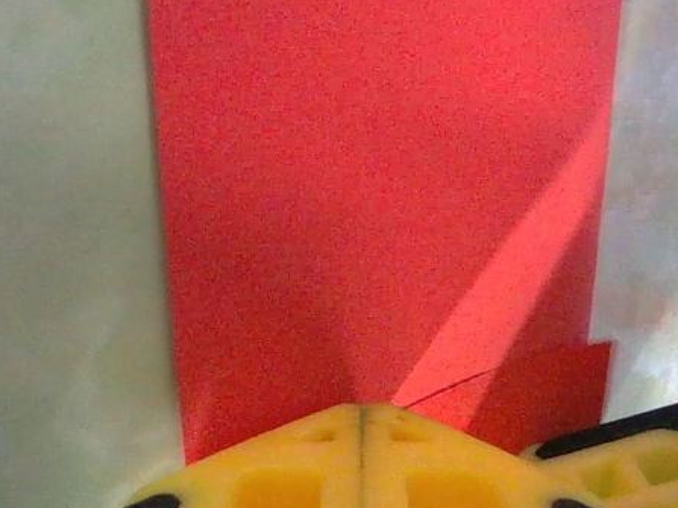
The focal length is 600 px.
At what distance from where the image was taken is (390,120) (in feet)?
0.299

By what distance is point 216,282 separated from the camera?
0.077 meters

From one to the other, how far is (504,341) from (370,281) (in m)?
0.041

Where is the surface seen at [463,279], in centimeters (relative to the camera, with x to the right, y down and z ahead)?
(2.3, 0.5, 10.9)

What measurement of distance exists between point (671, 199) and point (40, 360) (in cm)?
16.2

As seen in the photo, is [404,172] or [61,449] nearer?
[61,449]

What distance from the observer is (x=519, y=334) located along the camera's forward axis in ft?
0.409

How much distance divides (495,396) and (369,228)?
52 mm

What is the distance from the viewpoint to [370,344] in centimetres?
9.7

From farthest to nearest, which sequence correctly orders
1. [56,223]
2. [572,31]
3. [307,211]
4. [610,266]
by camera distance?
[610,266] > [572,31] > [307,211] > [56,223]

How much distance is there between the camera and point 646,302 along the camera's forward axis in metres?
0.165

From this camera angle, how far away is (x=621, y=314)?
15.5cm

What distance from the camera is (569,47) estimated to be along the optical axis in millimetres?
119

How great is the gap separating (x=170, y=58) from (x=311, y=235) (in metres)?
0.031

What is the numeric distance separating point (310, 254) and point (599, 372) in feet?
0.326

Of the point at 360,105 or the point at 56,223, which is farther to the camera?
the point at 360,105

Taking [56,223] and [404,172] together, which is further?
[404,172]

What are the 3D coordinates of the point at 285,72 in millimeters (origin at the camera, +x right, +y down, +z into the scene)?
(-7, -24, 78)

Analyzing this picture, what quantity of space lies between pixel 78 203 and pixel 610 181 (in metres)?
0.120

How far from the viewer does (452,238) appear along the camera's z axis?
4.15 inches

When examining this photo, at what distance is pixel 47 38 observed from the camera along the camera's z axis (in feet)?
0.195

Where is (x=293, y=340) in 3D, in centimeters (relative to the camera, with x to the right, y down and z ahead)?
(-0.6, 1.2, 8.7)

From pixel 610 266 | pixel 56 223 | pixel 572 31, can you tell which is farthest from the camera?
pixel 610 266
